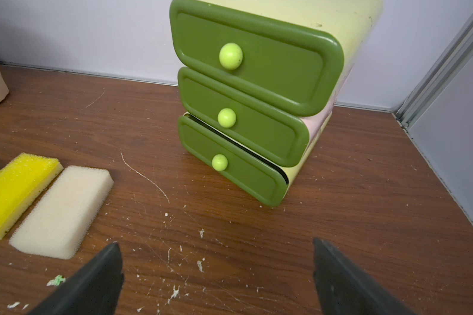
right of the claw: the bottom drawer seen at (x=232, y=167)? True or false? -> true
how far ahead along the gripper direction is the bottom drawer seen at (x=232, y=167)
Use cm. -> Looking down the gripper's axis, the fingertips are behind the bottom drawer seen at (x=232, y=167) by 19.0 cm.
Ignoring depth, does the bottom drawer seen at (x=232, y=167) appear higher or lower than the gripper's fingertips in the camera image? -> In the camera image, the bottom drawer seen at (x=232, y=167) appears higher than the gripper's fingertips.
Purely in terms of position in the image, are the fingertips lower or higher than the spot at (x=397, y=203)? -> In the image, the fingertips appear lower than the spot at (x=397, y=203).
